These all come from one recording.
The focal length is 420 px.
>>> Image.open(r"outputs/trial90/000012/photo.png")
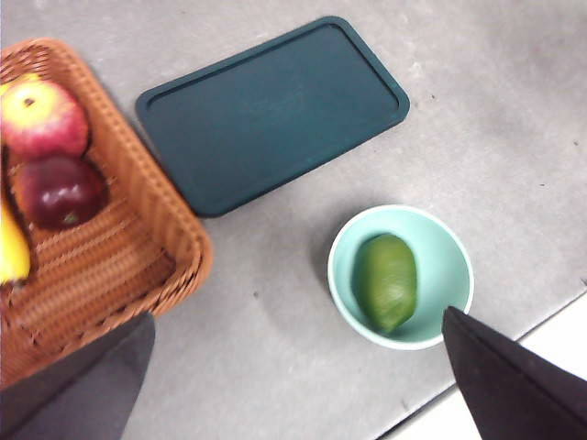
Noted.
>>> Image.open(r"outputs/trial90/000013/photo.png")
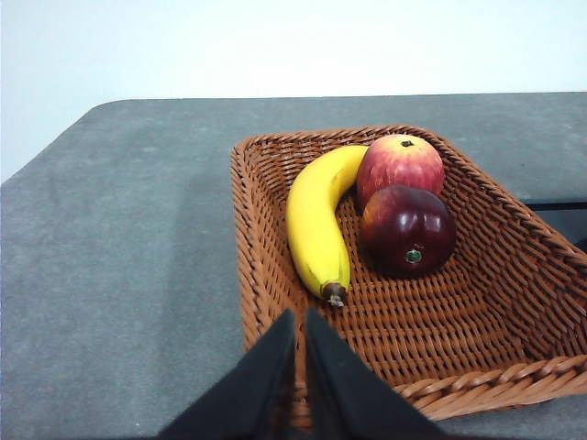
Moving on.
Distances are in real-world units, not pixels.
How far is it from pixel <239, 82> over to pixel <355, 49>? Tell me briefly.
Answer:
~19.0 cm
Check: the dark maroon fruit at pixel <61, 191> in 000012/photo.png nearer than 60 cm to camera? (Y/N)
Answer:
Y
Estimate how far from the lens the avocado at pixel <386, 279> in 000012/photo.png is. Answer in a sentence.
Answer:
It's about 34.5 cm away.
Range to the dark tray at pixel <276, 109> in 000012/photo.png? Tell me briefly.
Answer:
44.8 cm.
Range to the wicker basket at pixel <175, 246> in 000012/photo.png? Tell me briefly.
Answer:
Somewhere near 35.6 cm.
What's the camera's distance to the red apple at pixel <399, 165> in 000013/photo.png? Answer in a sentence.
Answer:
It's about 31.6 cm away.
